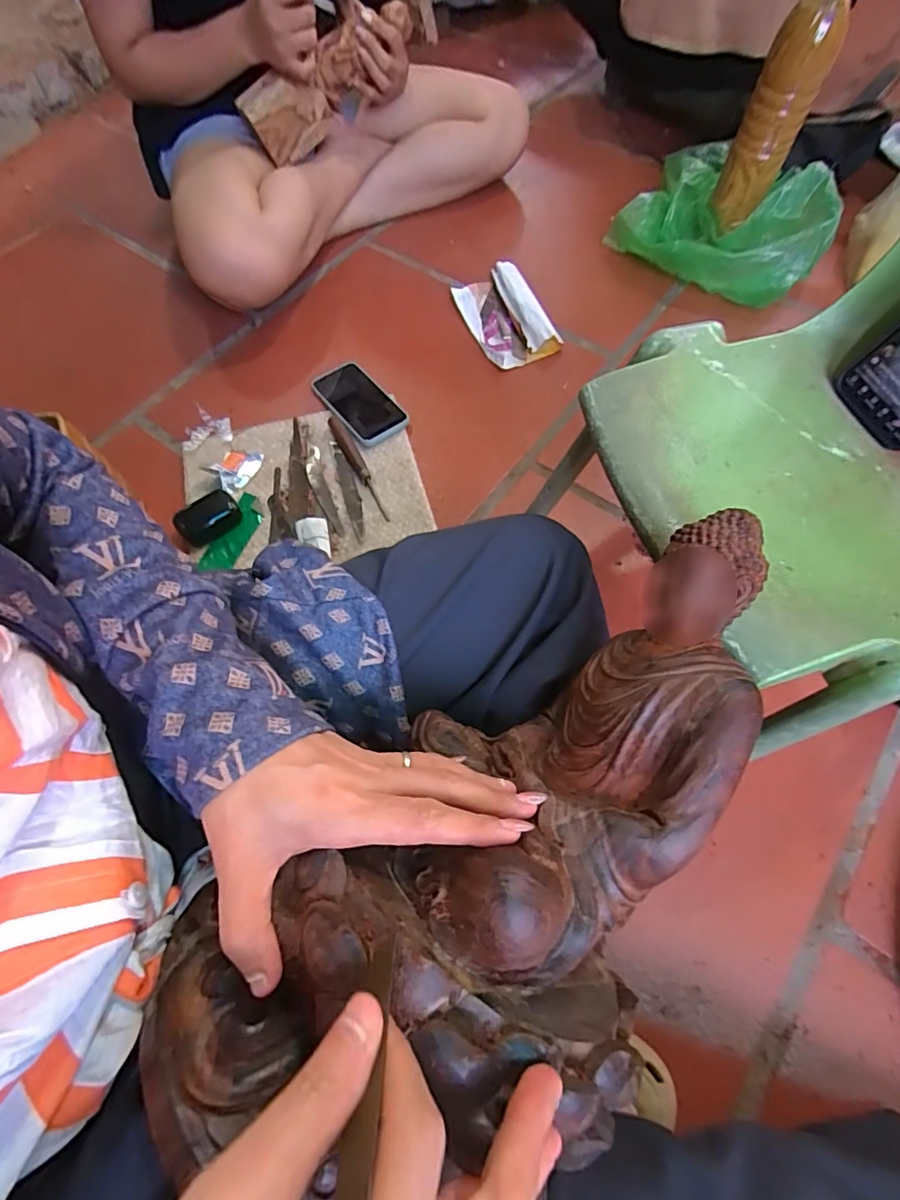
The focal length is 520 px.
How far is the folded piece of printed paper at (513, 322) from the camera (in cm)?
81.0
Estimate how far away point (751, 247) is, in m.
0.777
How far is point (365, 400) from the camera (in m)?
0.747
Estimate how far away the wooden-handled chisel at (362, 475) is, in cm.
70.5
